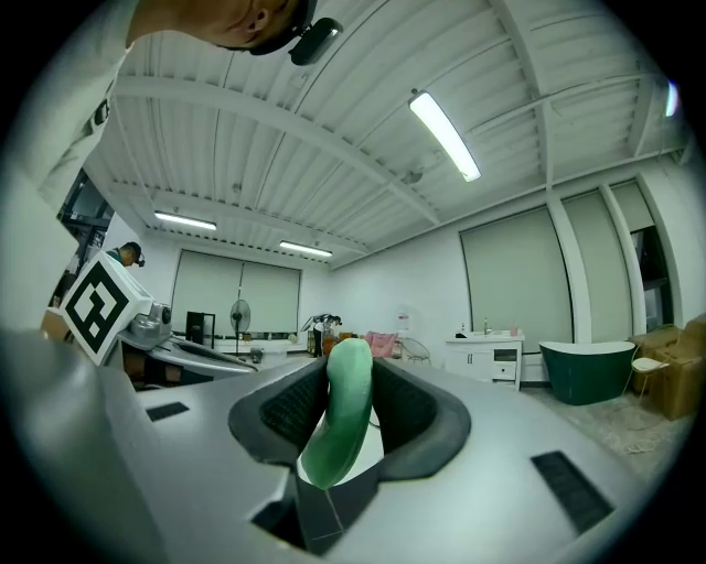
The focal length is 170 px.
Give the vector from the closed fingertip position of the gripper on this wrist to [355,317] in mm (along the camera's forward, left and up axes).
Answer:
(4083, -88, -998)

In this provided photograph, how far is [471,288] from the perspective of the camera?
93.02 inches

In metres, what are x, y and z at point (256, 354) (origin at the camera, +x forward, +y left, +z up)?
(3.366, 2.251, -1.812)

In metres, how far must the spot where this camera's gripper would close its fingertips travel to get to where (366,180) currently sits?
2.356

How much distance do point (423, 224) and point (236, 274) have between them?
14.885ft

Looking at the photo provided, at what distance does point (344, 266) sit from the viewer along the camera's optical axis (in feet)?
16.137

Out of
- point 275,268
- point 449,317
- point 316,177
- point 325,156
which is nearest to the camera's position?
point 325,156

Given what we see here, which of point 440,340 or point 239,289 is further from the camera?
point 239,289

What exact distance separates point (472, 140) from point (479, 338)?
2.332m

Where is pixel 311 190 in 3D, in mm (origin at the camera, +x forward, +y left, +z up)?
(2197, 590, 1259)

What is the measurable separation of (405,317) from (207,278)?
15.320 ft

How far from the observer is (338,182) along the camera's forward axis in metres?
2.066

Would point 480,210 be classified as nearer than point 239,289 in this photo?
Yes

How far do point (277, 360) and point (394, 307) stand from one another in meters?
3.109

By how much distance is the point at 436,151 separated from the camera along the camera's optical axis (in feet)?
4.835

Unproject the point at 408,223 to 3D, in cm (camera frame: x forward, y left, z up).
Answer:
(302.1, -108.1, 104.4)

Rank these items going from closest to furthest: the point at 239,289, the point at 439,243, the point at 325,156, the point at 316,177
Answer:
1. the point at 325,156
2. the point at 316,177
3. the point at 439,243
4. the point at 239,289

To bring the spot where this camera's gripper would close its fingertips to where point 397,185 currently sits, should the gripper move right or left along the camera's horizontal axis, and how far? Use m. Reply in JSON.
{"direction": "right", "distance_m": 0.582}

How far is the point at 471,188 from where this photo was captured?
1971mm

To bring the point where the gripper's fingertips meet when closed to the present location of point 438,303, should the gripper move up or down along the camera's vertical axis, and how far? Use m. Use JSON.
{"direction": "down", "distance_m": 0.408}

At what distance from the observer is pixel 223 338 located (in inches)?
133.68

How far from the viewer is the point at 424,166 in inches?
65.74

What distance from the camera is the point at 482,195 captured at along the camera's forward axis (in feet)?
6.732

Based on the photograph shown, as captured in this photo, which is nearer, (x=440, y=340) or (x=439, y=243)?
(x=440, y=340)

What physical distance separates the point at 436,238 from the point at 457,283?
37.34 inches

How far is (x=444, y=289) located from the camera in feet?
8.690

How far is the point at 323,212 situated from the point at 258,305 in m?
3.051
